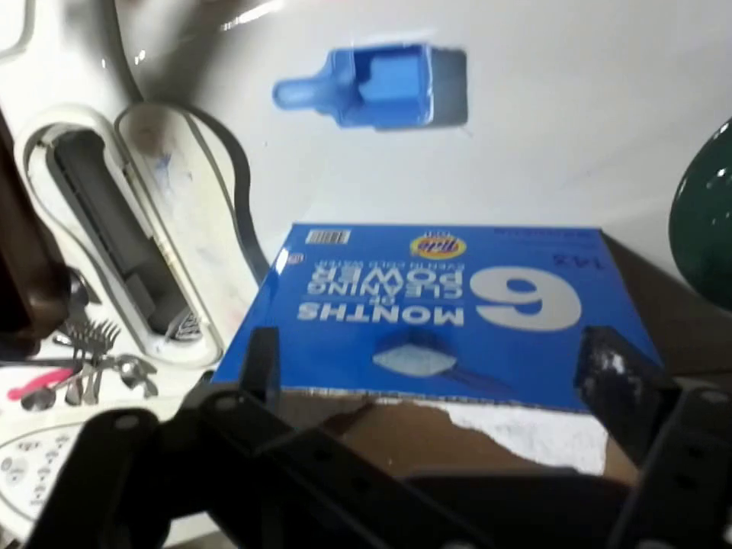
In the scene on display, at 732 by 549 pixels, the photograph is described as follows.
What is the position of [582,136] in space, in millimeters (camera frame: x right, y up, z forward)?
(178, 114, 478)

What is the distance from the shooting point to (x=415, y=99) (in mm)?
450

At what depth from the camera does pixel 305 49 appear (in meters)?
0.471

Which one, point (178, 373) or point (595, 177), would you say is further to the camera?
point (178, 373)

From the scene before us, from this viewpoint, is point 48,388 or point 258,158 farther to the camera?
point 48,388

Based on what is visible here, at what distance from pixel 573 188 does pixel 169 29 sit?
1.241 ft

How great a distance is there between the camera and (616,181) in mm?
493

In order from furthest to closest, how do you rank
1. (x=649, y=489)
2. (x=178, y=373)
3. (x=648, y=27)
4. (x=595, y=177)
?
(x=178, y=373)
(x=595, y=177)
(x=648, y=27)
(x=649, y=489)

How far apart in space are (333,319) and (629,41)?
1.004ft

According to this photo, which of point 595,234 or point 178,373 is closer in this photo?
point 595,234

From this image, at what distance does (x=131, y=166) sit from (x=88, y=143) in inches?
2.87

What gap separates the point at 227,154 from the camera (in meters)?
0.506

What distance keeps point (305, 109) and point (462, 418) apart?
31.0 centimetres

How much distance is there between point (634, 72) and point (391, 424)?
35.0cm

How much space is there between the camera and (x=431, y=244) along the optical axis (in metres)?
0.494

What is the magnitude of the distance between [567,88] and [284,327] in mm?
295

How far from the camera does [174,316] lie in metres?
0.675

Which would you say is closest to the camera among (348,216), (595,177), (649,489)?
(649,489)

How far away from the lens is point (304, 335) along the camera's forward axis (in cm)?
37.9

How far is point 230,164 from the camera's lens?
509mm

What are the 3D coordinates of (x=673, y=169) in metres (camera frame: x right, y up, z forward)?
(0.253, 0.087, 0.482)

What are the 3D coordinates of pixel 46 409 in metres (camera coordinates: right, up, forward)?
(-0.431, -0.182, 0.726)

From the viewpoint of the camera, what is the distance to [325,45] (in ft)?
1.534
